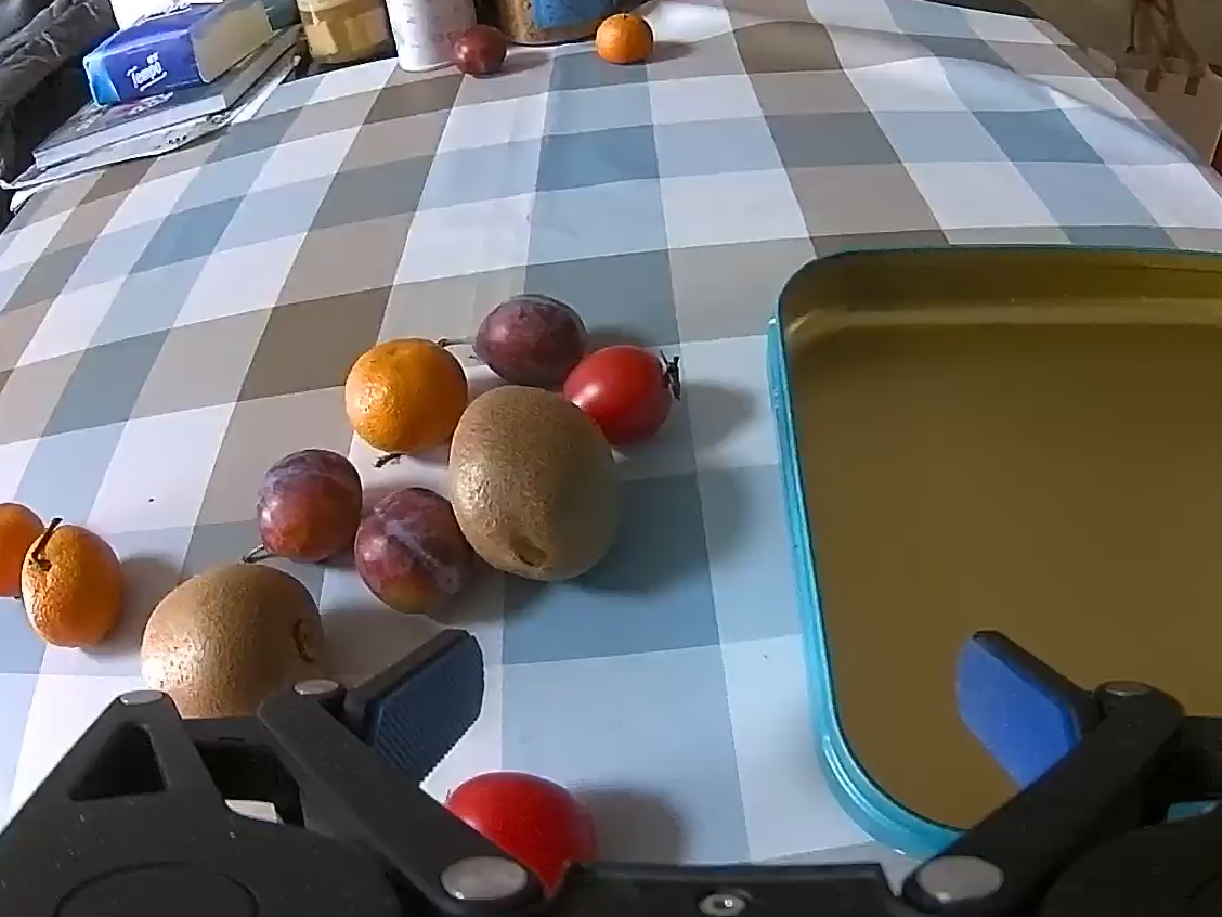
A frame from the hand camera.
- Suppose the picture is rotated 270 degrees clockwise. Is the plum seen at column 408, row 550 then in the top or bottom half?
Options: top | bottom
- bottom
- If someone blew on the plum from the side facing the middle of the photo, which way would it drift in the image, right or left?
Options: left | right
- left
